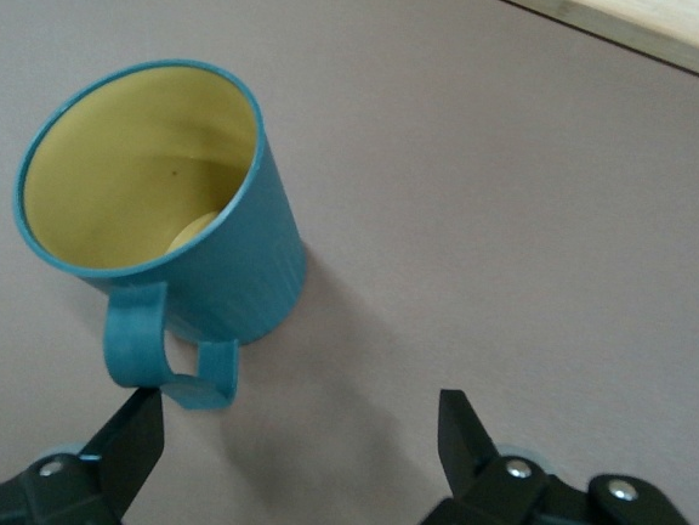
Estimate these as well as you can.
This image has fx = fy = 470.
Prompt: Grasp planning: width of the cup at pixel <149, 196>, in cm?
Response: 6.5 cm

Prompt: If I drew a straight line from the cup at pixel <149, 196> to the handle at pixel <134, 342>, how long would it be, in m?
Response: 0.087 m

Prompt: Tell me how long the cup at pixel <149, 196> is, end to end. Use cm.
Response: 11.5 cm

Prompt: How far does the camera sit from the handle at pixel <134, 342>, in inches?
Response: 5.0 in

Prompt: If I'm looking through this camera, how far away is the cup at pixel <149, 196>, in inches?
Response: 7.8 in

